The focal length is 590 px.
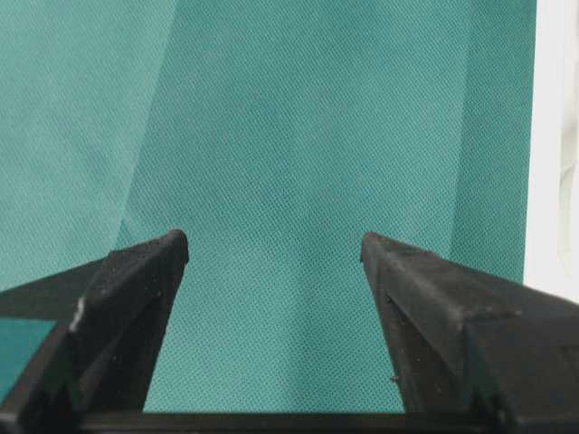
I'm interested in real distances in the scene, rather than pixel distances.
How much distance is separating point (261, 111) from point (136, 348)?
0.142m

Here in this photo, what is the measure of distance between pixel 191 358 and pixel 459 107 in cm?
15.4

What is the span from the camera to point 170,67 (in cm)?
24.4

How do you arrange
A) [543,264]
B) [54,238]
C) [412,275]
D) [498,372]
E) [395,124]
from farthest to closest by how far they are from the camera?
[395,124]
[54,238]
[543,264]
[412,275]
[498,372]

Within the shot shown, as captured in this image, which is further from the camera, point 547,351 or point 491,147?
point 491,147

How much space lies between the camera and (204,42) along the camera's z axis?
9.77 inches

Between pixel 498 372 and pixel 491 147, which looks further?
pixel 491 147

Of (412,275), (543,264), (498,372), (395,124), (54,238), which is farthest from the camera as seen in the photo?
(395,124)

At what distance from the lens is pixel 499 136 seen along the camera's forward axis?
0.832ft

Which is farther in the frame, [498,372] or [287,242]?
[287,242]

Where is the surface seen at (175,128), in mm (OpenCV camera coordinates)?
(-45, -40, 239)

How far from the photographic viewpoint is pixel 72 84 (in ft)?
0.780

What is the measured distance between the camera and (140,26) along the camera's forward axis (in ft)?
0.807

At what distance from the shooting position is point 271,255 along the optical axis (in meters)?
0.233

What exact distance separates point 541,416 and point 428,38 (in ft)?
0.698

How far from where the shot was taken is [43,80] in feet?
0.776

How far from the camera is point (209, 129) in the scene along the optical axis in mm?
241

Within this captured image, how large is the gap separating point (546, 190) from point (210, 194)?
12.5 centimetres

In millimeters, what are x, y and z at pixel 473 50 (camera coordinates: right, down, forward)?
(83, -78, 261)

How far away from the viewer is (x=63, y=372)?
0.084m

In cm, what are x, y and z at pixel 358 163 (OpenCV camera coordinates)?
(3.0, -2.6, 24.5)

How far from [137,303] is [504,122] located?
19.7 cm

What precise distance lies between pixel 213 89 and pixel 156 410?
129mm
